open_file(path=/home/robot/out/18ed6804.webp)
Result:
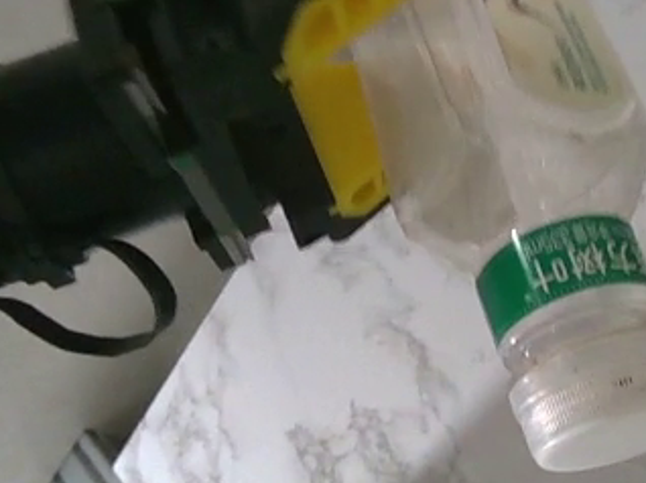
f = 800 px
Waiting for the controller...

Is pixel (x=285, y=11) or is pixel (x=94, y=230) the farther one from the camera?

pixel (x=94, y=230)

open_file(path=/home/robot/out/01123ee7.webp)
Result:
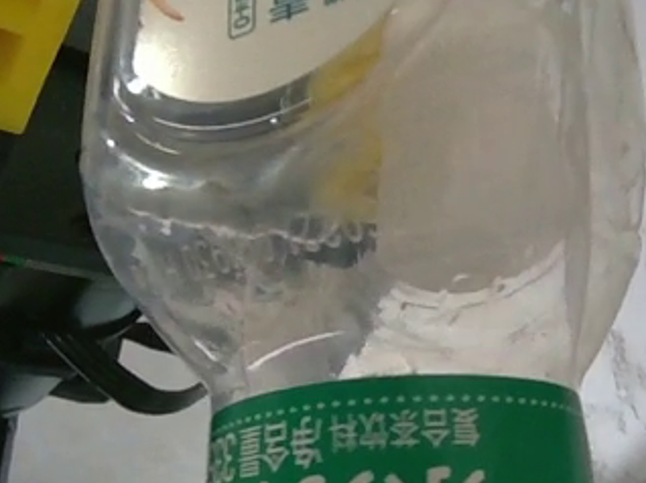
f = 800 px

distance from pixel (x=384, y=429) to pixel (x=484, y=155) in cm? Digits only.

2.5

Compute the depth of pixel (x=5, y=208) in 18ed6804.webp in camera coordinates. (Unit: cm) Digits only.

21.1

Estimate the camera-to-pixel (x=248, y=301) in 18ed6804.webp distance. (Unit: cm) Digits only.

63.4

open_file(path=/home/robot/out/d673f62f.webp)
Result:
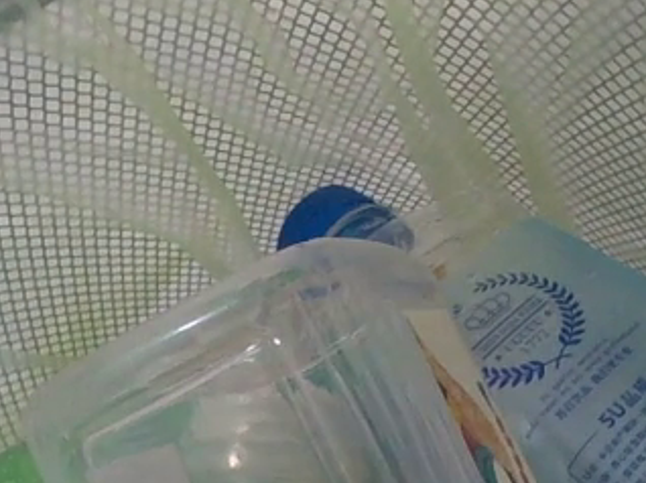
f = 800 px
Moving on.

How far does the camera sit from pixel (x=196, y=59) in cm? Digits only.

18.1

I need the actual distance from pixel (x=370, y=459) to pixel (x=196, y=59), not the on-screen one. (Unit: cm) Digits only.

9.7

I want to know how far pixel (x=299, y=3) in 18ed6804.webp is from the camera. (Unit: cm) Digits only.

18.1

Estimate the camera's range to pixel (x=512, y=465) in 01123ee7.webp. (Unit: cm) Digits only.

6.9

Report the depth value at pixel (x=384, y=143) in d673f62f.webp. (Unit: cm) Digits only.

19.9

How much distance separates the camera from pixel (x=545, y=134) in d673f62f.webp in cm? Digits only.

17.5

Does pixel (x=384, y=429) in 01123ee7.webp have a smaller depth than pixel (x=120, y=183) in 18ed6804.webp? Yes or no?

yes

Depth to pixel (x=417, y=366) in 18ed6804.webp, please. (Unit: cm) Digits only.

48.2

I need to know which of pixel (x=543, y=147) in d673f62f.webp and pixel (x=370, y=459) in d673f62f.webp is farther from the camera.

pixel (x=543, y=147) in d673f62f.webp

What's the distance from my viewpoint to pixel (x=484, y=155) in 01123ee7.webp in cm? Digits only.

6.6

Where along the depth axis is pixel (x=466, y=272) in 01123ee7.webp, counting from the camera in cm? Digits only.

6.7

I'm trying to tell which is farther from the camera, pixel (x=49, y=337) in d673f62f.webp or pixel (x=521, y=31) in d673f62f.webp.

pixel (x=49, y=337) in d673f62f.webp

